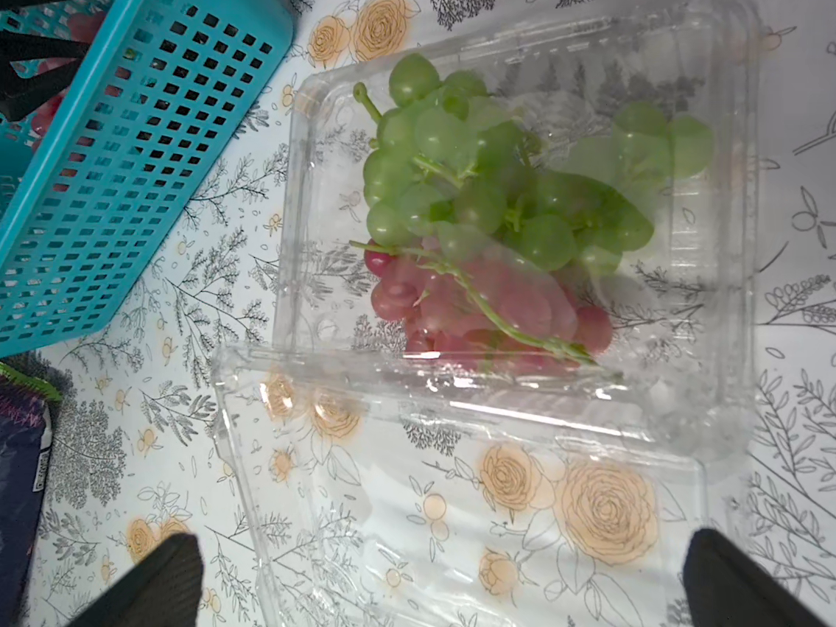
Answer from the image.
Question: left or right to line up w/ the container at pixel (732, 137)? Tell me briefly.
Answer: Right, no doubt.

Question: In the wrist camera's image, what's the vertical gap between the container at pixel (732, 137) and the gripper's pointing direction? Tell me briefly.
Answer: About 1.9 inches up.

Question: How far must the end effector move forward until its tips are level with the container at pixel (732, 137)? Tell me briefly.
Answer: 5.0 inches from the fingertips.

